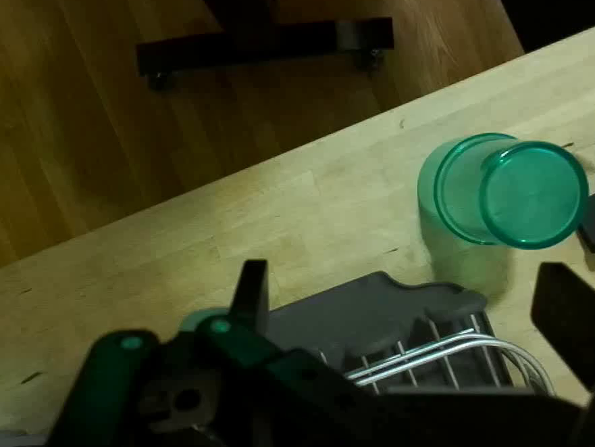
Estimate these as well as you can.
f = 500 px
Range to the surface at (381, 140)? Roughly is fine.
Roughly 432 millimetres.

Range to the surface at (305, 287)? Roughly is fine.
Roughly 447 millimetres.

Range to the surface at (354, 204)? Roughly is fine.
Roughly 438 millimetres.

